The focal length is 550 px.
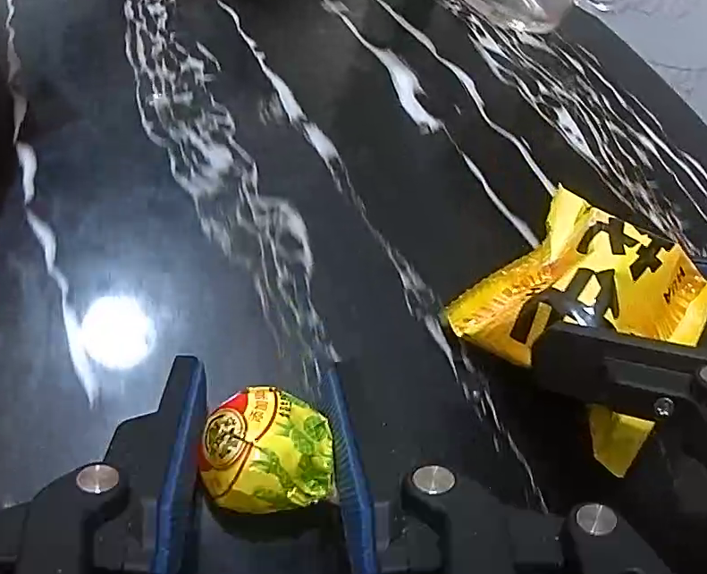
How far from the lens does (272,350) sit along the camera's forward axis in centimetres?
14.6

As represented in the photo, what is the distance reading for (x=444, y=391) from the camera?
153mm

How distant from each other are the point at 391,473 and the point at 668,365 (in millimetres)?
71

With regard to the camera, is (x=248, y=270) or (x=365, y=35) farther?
(x=365, y=35)

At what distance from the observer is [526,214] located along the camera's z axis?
0.197 m

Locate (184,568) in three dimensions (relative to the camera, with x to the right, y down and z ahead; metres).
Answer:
(-0.036, 0.066, 0.111)

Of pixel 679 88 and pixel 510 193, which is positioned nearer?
pixel 510 193

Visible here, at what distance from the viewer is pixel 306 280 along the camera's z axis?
160 millimetres

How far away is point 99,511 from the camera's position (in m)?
0.069

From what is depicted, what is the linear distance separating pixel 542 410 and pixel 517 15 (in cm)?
21.4

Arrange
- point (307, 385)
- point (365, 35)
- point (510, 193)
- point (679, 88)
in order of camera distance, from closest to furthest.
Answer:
point (307, 385) < point (510, 193) < point (365, 35) < point (679, 88)

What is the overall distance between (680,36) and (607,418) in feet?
1.717

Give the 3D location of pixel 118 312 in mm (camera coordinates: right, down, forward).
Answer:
(-63, 8, 139)

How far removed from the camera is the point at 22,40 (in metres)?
0.184

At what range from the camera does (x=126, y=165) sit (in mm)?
164

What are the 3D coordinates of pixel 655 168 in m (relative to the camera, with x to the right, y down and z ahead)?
(0.153, -0.054, 0.240)

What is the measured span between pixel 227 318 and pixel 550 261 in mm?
95

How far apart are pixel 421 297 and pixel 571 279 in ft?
0.151

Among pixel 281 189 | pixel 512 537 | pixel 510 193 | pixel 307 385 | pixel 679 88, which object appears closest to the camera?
pixel 512 537

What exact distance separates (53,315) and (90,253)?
0.022m

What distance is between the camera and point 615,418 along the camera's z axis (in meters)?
0.127

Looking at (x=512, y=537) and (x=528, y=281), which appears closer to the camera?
(x=512, y=537)

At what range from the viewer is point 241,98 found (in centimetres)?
19.3
